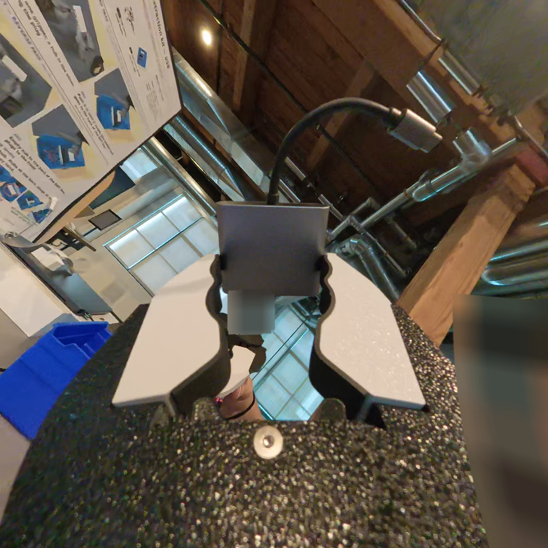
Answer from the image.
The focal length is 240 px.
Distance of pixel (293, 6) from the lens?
219.0 cm.
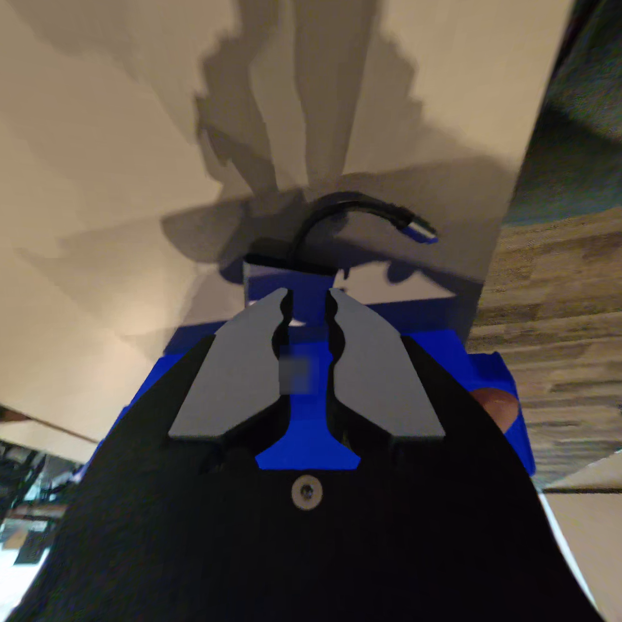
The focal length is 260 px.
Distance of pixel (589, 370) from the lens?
167.5 cm.
